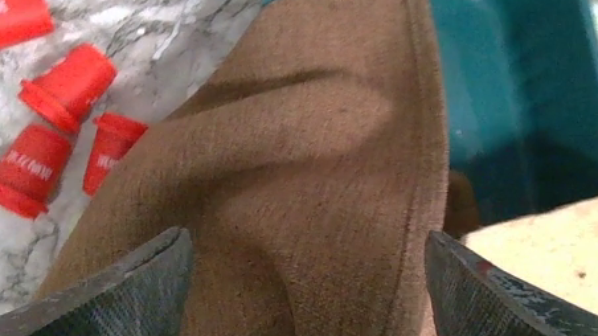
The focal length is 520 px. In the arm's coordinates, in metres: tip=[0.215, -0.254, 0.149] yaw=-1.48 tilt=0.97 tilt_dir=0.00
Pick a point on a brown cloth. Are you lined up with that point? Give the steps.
Brown cloth: pixel (302, 168)
Spot straight below the gripper: (284, 238)
Gap right in the picture ≈ 0.008 m
Gap up in the picture ≈ 0.025 m
Picture right, in the arm's axes = (cos(yaw), sin(yaw)) = (cos(-1.48), sin(-1.48)) = (0.091, -0.996)
Picture up, in the arm's axes = (-sin(yaw), cos(yaw)) = (0.996, 0.091)
Move = gap right * picture right + gap up * picture up = 0.008 * (0.091, -0.996) + 0.025 * (0.996, 0.091) = (0.026, -0.006) m
Goal = tip + move = (0.215, -0.254) + (0.026, -0.006) = (0.241, -0.260) m
Distance to move = sqrt(0.026^2 + (-0.006)^2) = 0.027 m
Lined up (within 0.02 m)? 0.027 >= 0.02, so no
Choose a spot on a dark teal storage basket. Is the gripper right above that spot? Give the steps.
Dark teal storage basket: pixel (533, 130)
Spot straight below the gripper: (284, 238)
Gap right in the picture ≈ 0.157 m
Gap up in the picture ≈ 0.060 m
Picture right, in the arm's axes = (cos(yaw), sin(yaw)) = (cos(-1.48), sin(-1.48)) = (0.091, -0.996)
Picture up, in the arm's axes = (-sin(yaw), cos(yaw)) = (0.996, 0.091)
Move = gap right * picture right + gap up * picture up = 0.157 * (0.091, -0.996) + 0.060 * (0.996, 0.091) = (0.074, -0.151) m
Goal = tip + move = (0.215, -0.254) + (0.074, -0.151) = (0.289, -0.405) m
Distance to move = sqrt(0.074^2 + (-0.151)^2) = 0.168 m
Lined up (within 0.02 m)? 0.168 >= 0.02, so no
